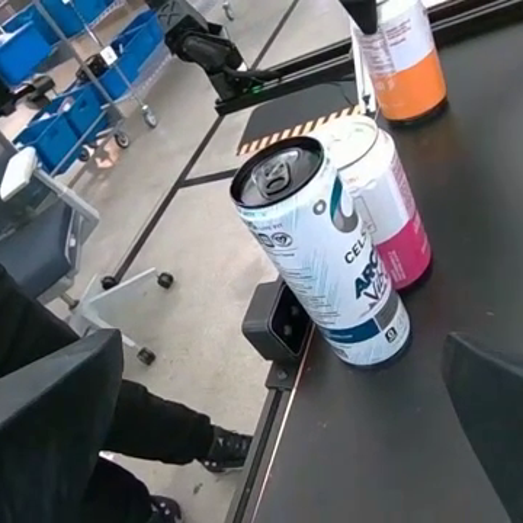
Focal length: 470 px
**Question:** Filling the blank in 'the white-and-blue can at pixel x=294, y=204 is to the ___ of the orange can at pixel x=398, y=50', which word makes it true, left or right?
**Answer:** left

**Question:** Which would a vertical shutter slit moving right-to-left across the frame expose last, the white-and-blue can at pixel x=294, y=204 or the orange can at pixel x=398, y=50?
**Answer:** the white-and-blue can

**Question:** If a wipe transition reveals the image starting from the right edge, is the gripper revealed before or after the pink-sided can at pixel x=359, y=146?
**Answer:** after

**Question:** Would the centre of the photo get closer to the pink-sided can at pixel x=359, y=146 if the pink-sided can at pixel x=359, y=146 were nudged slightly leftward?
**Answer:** yes

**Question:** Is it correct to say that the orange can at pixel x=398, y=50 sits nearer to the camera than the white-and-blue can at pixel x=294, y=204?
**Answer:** no

